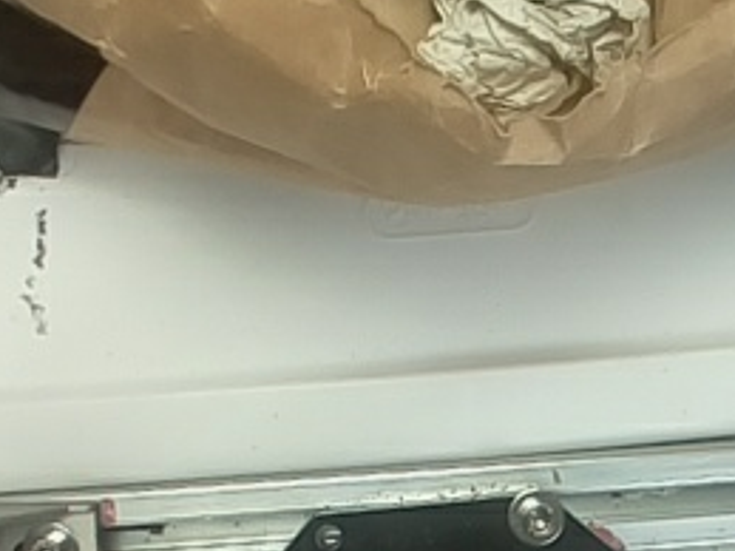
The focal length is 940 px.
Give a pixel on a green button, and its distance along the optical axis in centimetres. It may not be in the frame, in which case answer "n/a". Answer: n/a
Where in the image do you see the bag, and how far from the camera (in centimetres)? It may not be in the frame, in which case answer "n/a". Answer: (336, 120), 16.4 cm
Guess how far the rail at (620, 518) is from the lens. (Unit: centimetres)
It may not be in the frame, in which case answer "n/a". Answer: 27.2
